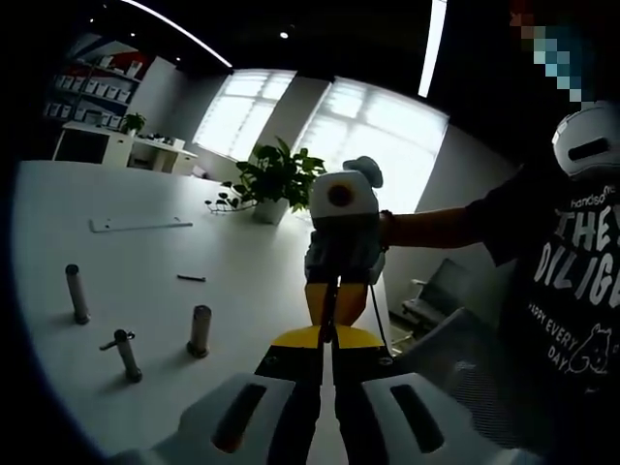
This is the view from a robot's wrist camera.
Quick one: depth of point (329, 149) in metres? Tell me briefly.
Answer:
The camera is 2.59 m from point (329, 149).
I wonder if point (447, 150) is further away from the camera than point (221, 202). Yes or no?
Answer:
Yes
How far away from the viewer does point (361, 108) sit in metres? Tell me briefly.
Answer:
It's about 2.45 m away.
Tell me the distance from the viewpoint to point (446, 216). Measure in metres. Tell me briefly.
Answer:
Roughly 0.33 m.
How far into the scene is point (249, 357), counting from the camera in metres? Tell me briefly.
Answer:
That's 0.21 m.
Distance of point (194, 145) from the lens in metres? Tell me briefly.
Answer:
Roughly 3.27 m from the viewpoint.
Distance, point (329, 149) to point (249, 357) in metres? Tell me briefly.
Answer:
Around 2.73 m.
